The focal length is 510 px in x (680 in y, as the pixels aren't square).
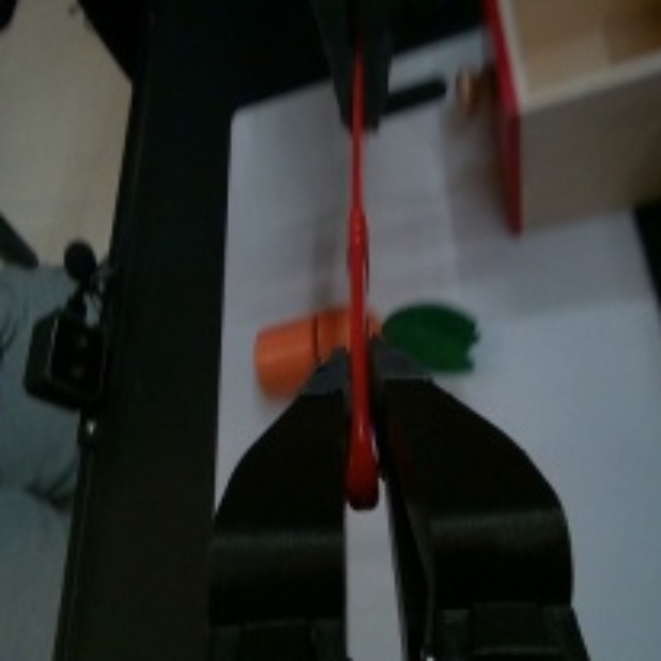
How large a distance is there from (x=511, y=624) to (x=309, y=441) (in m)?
0.041

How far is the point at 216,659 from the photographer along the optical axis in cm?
7.1

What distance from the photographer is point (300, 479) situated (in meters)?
0.085

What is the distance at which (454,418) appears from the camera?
0.099m

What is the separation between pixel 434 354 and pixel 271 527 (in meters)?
0.250

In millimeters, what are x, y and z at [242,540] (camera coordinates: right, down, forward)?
(-13, 23, 74)

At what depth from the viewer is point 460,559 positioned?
72 mm

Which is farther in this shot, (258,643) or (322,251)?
(322,251)

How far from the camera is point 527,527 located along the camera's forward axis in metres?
0.072

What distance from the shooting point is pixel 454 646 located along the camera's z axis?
0.229 feet

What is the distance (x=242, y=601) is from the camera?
72mm

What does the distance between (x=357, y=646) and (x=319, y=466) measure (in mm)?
229

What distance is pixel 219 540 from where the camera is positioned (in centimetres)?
7.4

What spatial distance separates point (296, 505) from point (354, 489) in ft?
0.106

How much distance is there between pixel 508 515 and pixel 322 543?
2.7cm

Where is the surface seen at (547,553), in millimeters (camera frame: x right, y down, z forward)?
(31, 24, 72)

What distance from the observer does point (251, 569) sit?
72mm

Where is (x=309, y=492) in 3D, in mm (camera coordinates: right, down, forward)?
(-3, 20, 82)
